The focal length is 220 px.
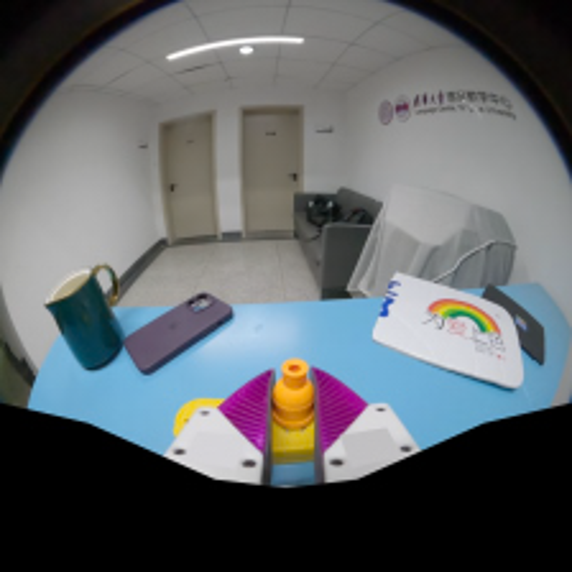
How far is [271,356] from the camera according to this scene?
0.259 meters

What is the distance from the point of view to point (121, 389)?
188mm

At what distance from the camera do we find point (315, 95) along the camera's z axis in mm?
2461

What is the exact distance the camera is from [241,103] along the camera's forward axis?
2427mm

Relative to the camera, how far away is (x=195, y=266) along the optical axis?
2.496 meters

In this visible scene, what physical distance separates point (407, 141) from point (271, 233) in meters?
2.370

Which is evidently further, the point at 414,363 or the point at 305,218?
the point at 305,218

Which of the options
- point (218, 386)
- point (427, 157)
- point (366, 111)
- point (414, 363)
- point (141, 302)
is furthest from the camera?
point (366, 111)

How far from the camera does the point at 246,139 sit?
2777 mm

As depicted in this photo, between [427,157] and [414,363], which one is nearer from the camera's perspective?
[414,363]

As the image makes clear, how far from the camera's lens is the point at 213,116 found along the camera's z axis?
247.9cm

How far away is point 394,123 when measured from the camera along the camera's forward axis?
1591 millimetres

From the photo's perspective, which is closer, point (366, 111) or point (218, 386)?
point (218, 386)

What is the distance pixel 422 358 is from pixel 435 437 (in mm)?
115

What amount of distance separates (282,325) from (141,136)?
3.612 metres

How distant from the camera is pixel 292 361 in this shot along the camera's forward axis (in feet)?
0.480

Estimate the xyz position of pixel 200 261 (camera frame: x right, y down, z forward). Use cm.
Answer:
(-106.9, -29.3, 263.0)

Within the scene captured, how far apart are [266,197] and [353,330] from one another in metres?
3.295

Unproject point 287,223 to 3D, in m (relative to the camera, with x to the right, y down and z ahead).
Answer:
(0.013, -0.989, 3.485)

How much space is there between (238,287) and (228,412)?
2035mm

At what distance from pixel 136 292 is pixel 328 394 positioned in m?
2.502

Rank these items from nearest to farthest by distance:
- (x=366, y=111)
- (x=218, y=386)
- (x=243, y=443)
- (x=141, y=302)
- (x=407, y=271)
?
(x=243, y=443) < (x=218, y=386) < (x=407, y=271) < (x=141, y=302) < (x=366, y=111)

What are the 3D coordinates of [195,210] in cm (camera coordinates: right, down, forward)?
(-145.6, -119.4, 322.9)
